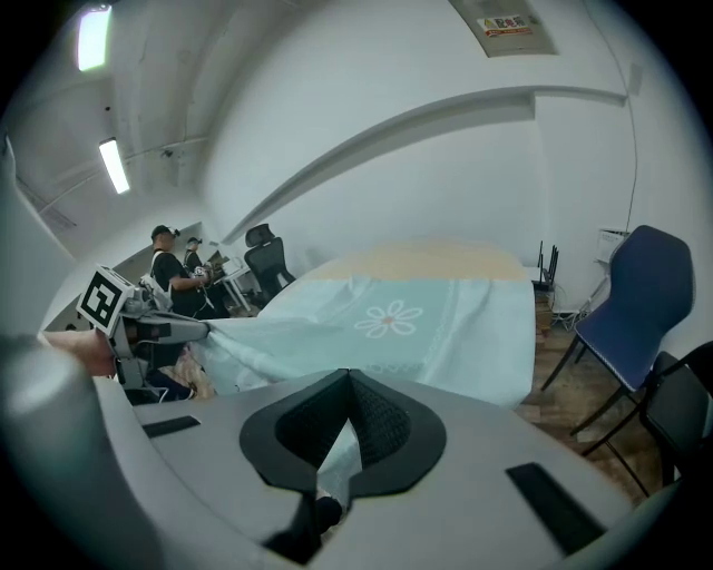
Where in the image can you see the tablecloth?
[390, 323]

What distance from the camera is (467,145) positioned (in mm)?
721

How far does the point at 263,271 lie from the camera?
5.252 ft

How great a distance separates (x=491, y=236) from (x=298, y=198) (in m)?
1.771

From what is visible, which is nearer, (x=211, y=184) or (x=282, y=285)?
(x=282, y=285)

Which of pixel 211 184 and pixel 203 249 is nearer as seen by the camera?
pixel 211 184

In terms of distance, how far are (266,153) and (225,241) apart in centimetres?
260.1

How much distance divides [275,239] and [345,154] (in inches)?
43.06

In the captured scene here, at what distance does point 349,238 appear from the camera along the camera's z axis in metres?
1.563

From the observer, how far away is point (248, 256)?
1.454 metres

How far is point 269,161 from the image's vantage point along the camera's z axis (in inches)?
52.79

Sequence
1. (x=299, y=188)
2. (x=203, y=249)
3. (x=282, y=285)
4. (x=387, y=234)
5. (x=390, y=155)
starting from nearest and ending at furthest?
(x=390, y=155) < (x=387, y=234) < (x=299, y=188) < (x=282, y=285) < (x=203, y=249)

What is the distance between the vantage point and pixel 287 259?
7.540 ft

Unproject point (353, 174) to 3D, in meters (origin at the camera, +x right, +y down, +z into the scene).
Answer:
(-0.020, -0.893, 1.196)

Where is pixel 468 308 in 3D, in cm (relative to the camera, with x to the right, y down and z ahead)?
(23.9, 4.8, 31.9)

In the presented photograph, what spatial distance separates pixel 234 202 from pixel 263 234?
1.193m

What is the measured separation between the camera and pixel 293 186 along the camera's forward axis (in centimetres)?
155.0

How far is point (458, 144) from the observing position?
74.4 cm
